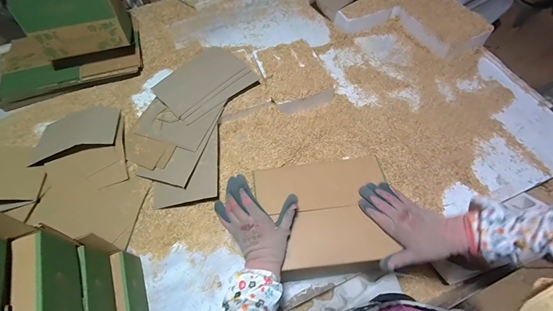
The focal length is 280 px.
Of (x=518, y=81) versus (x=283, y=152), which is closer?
(x=283, y=152)

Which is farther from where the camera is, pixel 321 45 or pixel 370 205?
pixel 321 45

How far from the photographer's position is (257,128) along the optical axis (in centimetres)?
77.1

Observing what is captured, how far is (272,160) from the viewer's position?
724mm

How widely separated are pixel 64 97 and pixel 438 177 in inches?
44.02

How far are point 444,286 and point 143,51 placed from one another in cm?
112.9

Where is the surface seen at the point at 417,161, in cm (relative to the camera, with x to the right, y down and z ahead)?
(36.9, 1.6, 72.4)

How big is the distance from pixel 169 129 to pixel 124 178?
169 mm

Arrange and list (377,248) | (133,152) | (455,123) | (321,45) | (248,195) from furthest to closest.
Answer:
(321,45) > (455,123) > (133,152) > (377,248) > (248,195)

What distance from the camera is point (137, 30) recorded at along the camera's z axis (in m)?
0.989

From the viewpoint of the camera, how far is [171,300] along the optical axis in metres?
0.589

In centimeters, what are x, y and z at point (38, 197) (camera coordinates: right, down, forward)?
(-57.7, 10.2, 67.4)

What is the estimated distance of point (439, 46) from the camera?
0.924 m

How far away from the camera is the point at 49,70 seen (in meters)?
0.873

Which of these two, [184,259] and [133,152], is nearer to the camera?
[184,259]

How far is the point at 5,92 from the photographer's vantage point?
2.743ft

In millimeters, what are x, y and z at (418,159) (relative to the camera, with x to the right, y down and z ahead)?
(373, 11, 728)

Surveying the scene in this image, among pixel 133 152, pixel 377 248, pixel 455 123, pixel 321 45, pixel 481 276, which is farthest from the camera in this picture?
pixel 321 45

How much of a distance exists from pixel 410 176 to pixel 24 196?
37.39 inches

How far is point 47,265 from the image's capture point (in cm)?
39.4

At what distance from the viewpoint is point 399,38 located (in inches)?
40.02

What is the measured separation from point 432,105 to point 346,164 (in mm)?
480

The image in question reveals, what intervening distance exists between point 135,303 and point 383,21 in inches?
44.76
